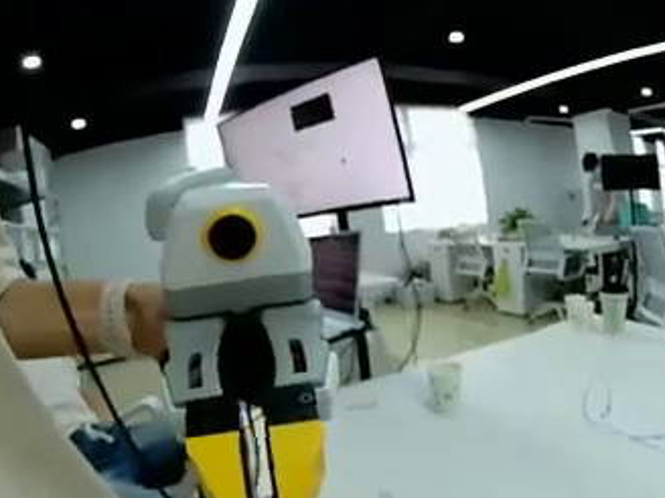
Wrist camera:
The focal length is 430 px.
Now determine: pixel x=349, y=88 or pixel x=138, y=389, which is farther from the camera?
Pixel x=138, y=389.
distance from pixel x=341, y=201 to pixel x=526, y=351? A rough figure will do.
61 cm.
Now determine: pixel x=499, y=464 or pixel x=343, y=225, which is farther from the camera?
Pixel x=343, y=225.
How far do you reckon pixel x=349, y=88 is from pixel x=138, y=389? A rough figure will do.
334 cm.
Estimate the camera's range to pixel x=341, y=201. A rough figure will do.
108 cm.
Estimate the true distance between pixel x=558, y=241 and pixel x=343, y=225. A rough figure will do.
313 cm.
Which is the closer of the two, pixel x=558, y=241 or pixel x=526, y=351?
Pixel x=526, y=351.
